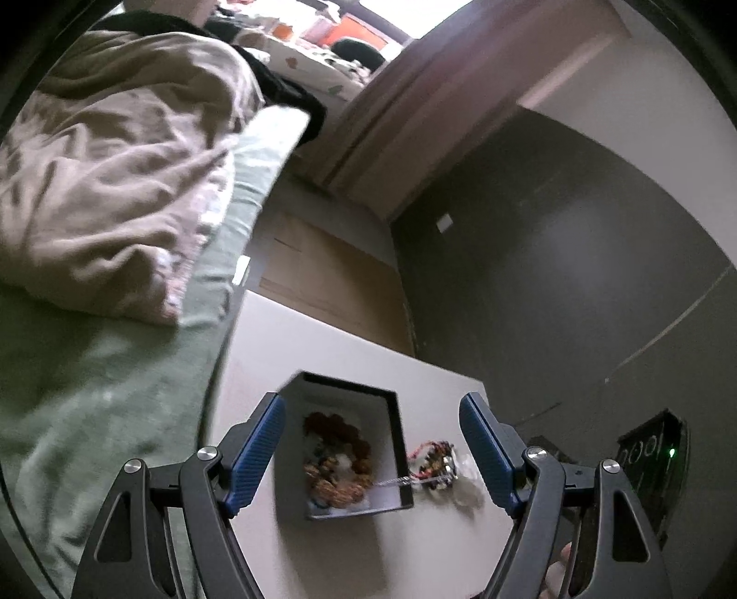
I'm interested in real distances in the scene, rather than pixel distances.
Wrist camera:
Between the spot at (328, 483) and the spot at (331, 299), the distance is 915 mm.
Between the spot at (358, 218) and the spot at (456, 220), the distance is 606 mm.
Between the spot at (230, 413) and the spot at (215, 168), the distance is 353 mm.
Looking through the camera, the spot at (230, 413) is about 211 mm away.
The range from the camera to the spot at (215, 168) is 338 mm.
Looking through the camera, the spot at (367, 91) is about 1049 mm away.
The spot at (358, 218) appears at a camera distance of 1616 mm.
